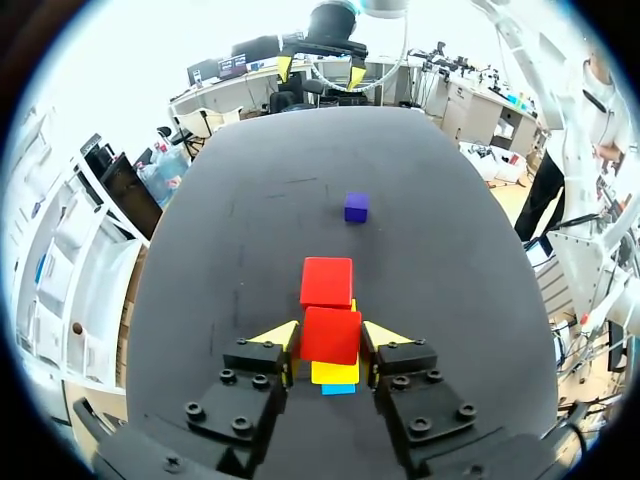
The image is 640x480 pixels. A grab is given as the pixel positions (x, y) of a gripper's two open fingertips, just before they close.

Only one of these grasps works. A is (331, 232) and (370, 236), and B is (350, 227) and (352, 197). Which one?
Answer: B

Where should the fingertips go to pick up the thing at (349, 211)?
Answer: [[338, 210], [374, 213]]

